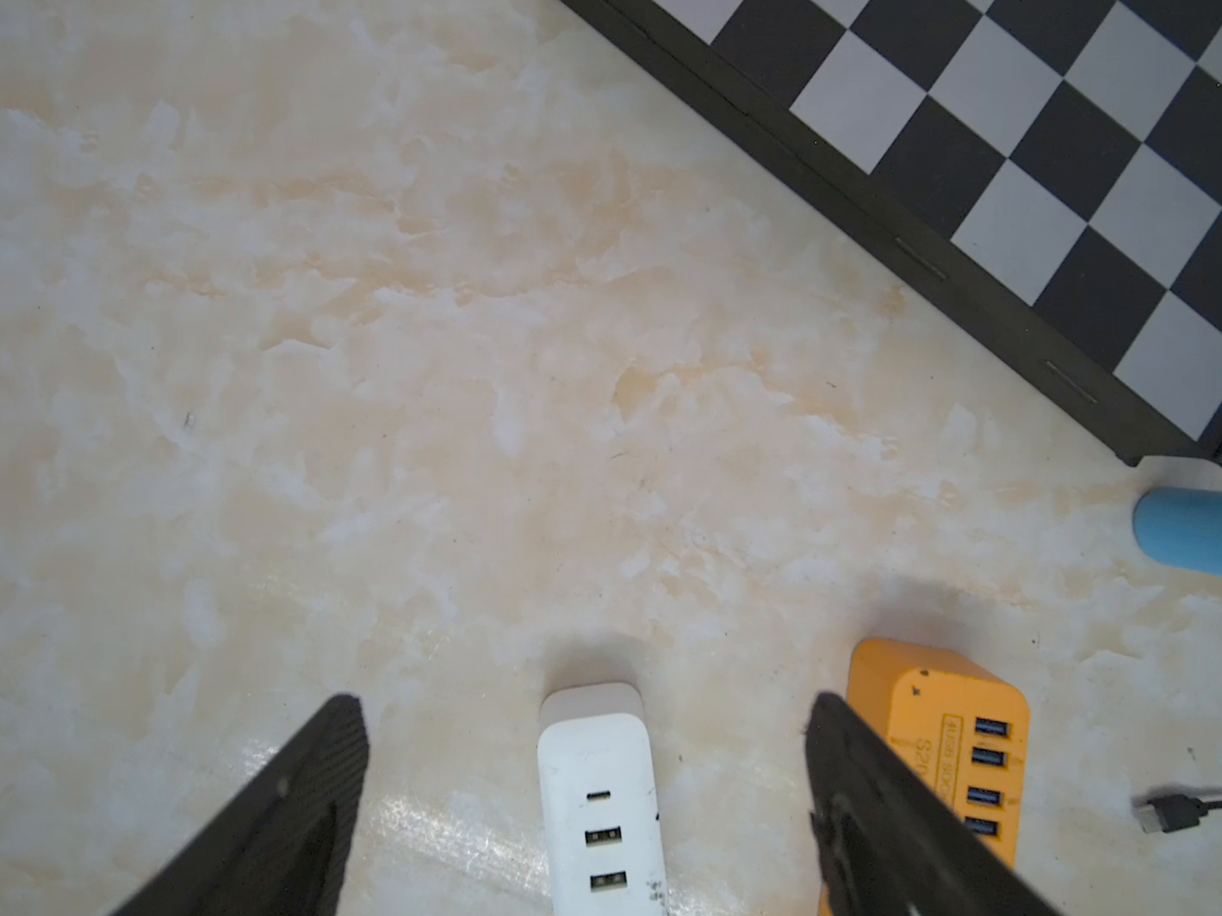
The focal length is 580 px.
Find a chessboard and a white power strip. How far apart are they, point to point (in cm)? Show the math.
Chessboard: at (1075, 104), depth ≈ 20.6 cm
White power strip: at (592, 739), depth ≈ 20.1 cm
Gap in the image plane ≈ 27.1 cm
Depth gap = 20.6 - 20.1 = 0.5 cm
Distance = sqrt(gap in the image plane^2 + depth gap^2) = sqrt(27.1^2 + 0.5^2) = 27.1 cm
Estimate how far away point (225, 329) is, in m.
0.233
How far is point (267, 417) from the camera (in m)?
0.231
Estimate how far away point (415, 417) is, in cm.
23.2
